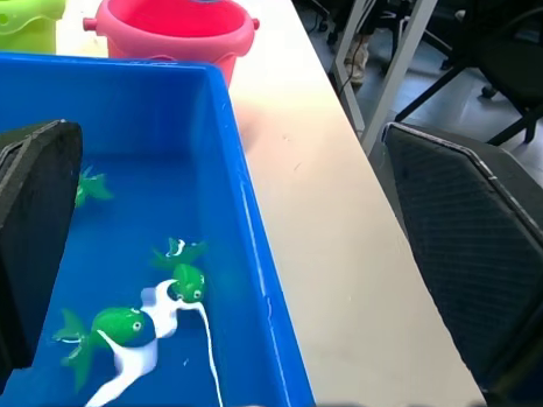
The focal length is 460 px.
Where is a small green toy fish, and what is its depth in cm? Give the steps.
Pixel: (181, 253)
Opposite edges: (154, 253), (202, 253)
Span in pixels = 202 - 154 = 48 px
Physical span ≈ 2.6 cm
Distance = focal length × physical span / span in pixels = 460 × 2.6 / 48 = 24.9 cm
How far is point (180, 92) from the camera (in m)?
0.292
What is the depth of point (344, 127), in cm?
41.3
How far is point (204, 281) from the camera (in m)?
0.231
